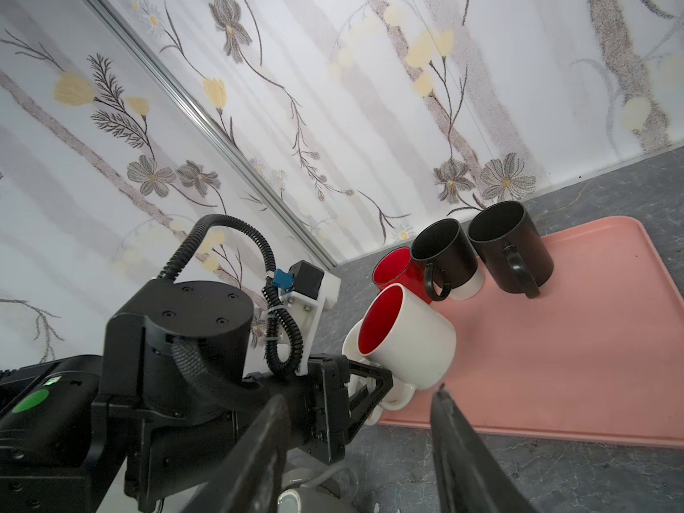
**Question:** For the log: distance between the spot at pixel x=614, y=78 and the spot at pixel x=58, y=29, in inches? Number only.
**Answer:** 43.0

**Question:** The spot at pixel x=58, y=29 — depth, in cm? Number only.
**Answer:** 66.3

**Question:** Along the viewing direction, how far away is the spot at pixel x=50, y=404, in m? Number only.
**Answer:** 0.186

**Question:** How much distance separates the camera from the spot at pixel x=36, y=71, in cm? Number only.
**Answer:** 63.0

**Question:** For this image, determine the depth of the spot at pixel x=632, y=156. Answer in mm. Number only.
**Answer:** 447

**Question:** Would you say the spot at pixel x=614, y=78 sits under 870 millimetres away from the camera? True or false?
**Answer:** true

